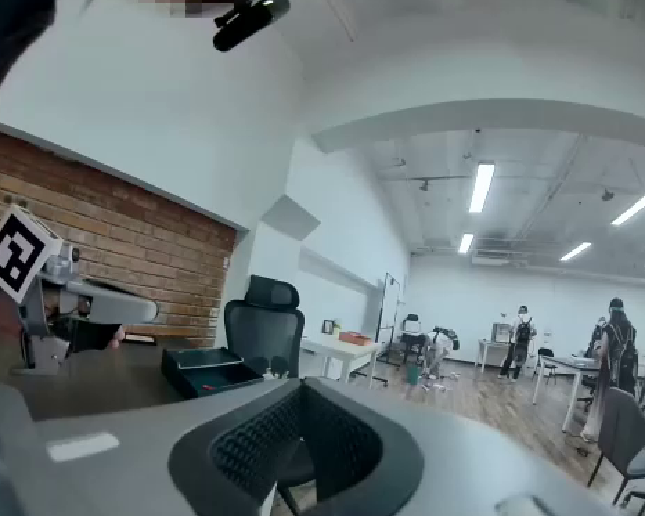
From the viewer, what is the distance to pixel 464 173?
250.2cm

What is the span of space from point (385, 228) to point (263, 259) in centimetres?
244.0

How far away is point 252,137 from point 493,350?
17.319 ft

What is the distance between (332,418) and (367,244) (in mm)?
2541

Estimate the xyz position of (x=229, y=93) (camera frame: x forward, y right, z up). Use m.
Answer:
(0.936, -0.488, 0.919)

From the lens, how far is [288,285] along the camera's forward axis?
1194 mm

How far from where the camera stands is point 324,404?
3.19 inches

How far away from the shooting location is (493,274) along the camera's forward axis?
3991mm

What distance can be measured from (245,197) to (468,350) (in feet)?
16.46

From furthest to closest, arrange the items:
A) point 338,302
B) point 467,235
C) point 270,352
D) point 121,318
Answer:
1. point 467,235
2. point 338,302
3. point 270,352
4. point 121,318

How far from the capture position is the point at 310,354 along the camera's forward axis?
1.86 metres

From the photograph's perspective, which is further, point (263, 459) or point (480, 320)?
point (480, 320)

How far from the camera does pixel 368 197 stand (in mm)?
2582

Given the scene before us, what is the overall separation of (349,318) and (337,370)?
65.7 cm

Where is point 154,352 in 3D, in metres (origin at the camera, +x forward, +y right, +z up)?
(0.622, -0.656, -0.361)

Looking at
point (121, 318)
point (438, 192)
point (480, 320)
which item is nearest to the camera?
point (121, 318)

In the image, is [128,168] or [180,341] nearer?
[128,168]

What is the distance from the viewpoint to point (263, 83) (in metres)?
1.12

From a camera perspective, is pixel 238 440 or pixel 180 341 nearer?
pixel 238 440

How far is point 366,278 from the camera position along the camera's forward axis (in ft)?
8.33

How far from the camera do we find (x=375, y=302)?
132.40 inches

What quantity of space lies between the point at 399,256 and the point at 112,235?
4.06 m

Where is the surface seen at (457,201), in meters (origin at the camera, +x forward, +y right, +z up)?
(3.063, 2.156, 0.929)
